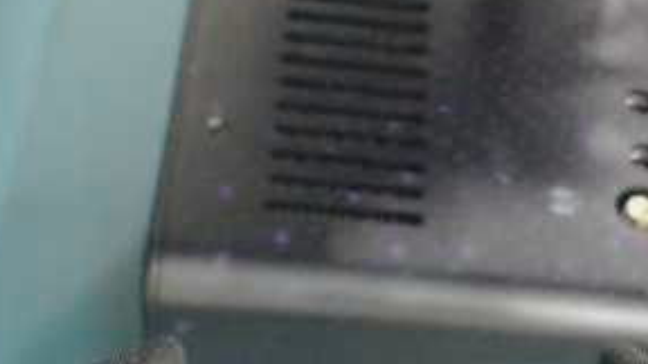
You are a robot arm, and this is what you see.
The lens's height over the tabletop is 38.7 centimetres.
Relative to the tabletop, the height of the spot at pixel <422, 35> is 18.8 centimetres.
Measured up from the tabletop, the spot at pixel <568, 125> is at 18.8 centimetres.
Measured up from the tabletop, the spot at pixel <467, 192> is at 18.7 centimetres.
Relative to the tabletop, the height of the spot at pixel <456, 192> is 18.7 centimetres.
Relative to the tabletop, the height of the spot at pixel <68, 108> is 0.0 centimetres.
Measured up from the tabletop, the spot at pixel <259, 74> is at 18.7 centimetres.
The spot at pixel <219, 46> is 18.7 centimetres above the tabletop.
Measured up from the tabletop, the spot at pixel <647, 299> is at 18.6 centimetres.
